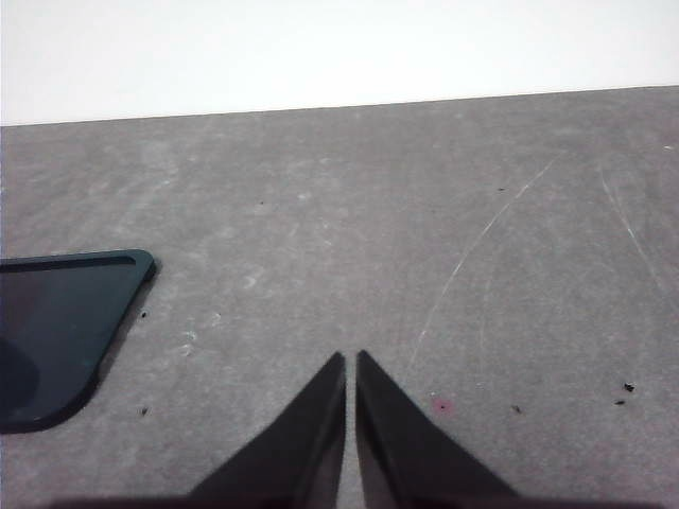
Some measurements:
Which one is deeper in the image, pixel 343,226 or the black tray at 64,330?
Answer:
pixel 343,226
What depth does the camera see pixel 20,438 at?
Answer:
25 cm
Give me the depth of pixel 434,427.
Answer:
8 cm
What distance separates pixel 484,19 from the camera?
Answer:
62 cm
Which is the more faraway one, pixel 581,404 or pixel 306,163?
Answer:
pixel 306,163
